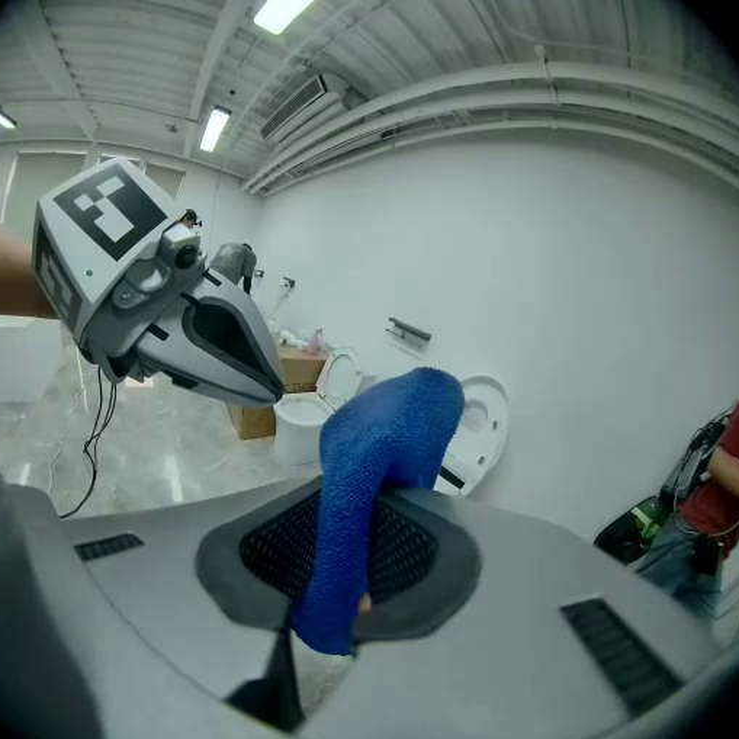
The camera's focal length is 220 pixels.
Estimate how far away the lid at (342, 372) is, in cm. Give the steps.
Real size: about 40.8 cm
Endpoints: (328, 402), (354, 351)
Size in the image = sqrt((354 - 328)^2 + (402 - 351)^2) = 57 px
Distance = focal length * real size / size in the image = 220 * 40.8 / 57 = 157.5 cm
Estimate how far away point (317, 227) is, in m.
2.304
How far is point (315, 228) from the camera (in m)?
2.328
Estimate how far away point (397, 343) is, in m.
1.519
